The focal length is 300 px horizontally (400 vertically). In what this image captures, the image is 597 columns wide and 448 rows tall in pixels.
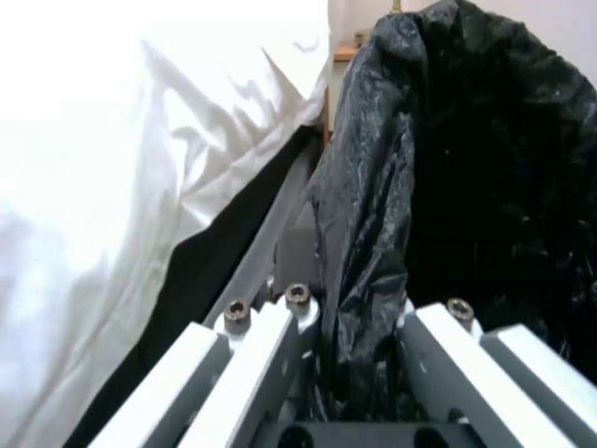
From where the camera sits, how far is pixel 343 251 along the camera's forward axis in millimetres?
99

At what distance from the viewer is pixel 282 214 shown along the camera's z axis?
775mm

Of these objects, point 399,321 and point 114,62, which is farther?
point 114,62

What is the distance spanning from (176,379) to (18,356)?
187 millimetres

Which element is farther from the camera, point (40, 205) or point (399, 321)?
point (40, 205)

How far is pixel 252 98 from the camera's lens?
0.483 m

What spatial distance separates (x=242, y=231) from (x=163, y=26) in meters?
0.352

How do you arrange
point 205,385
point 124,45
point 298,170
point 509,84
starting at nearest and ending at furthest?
point 205,385 < point 509,84 < point 124,45 < point 298,170

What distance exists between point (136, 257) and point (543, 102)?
0.955 feet

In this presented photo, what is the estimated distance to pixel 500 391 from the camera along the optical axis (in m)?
0.061

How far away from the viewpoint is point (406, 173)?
0.110 meters

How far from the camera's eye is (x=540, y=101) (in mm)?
143

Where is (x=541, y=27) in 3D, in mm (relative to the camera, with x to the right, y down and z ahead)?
(770, -457, 941)

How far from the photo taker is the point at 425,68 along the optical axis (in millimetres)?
124

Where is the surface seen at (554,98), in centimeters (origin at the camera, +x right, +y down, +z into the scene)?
(12.1, -4.3, 14.0)

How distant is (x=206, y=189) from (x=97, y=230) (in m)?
0.172

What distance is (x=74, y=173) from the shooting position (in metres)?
0.218
